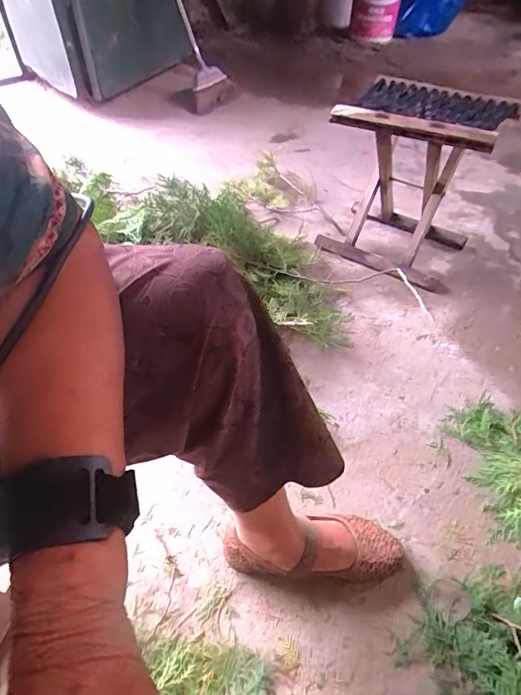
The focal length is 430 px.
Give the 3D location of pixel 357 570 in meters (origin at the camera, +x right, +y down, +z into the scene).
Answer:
(0.120, 0.279, 0.528)

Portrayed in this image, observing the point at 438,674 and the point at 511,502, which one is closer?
the point at 438,674

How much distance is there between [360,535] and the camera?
22.09 inches

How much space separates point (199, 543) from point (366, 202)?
0.952m

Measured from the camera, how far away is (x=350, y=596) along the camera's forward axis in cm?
54.6

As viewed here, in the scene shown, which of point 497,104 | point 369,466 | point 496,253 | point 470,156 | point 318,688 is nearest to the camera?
point 318,688

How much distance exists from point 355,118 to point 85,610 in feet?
3.173

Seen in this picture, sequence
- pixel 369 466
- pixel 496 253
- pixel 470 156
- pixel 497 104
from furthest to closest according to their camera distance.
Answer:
pixel 470 156
pixel 496 253
pixel 497 104
pixel 369 466

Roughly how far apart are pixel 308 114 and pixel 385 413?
4.926 ft

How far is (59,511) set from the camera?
0.172m

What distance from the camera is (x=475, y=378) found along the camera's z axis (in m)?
0.802

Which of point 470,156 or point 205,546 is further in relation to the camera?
point 470,156

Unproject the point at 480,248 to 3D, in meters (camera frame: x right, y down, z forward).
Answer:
(0.566, -0.254, 1.124)

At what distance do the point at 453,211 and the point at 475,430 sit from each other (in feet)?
2.555

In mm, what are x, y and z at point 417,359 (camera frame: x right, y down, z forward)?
(304, 25, 838)

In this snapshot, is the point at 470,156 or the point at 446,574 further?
the point at 470,156

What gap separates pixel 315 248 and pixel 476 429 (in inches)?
22.58

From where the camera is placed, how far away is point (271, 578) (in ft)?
1.826

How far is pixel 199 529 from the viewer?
596 millimetres

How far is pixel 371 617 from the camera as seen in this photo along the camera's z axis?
52.9 cm

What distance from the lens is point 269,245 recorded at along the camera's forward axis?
96.0 cm

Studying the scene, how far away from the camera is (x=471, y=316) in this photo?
3.038 feet

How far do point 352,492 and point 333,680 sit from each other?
0.793 feet
